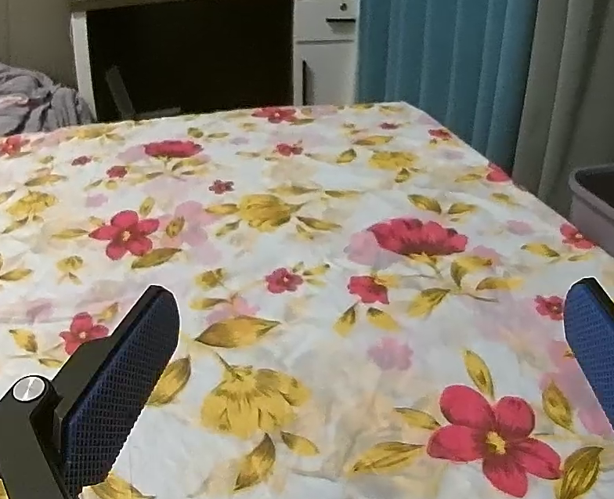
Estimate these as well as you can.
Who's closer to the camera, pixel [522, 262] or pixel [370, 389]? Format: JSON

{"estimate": "pixel [370, 389]"}

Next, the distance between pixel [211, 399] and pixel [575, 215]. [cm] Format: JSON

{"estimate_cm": 37.2}

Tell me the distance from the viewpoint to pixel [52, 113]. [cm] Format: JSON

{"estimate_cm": 124.3}

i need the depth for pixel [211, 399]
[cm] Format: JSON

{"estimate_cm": 27.6}

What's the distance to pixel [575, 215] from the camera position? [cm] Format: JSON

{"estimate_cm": 42.0}

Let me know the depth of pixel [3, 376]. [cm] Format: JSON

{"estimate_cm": 27.5}

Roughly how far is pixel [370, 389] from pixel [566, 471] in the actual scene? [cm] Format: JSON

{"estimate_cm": 12.7}

